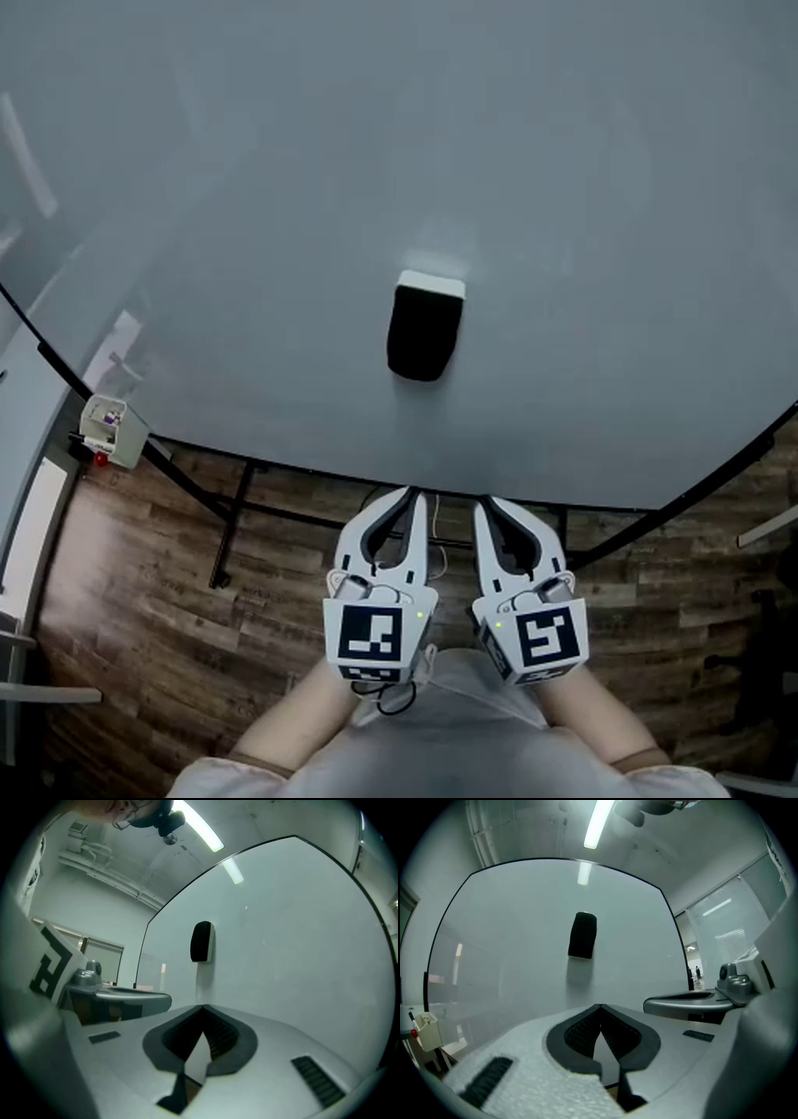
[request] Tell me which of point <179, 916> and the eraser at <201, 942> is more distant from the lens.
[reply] It's point <179, 916>.
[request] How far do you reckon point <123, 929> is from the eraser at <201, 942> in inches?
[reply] Around 82.0 in, point to point.
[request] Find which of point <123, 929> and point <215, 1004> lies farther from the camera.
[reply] Point <123, 929> is further.
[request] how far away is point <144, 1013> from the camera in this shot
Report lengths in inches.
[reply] Looks like 3.3 in.
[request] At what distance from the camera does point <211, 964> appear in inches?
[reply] 9.2 in, roughly.
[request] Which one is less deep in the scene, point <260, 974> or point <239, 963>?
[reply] That's point <260, 974>.
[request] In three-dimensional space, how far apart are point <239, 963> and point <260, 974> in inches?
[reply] Somewhere around 1.9 in.
